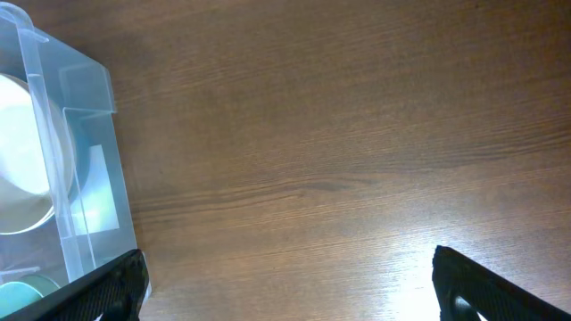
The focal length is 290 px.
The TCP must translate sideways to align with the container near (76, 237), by twenty-one centimetres to the left.
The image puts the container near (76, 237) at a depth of twenty-nine centimetres.
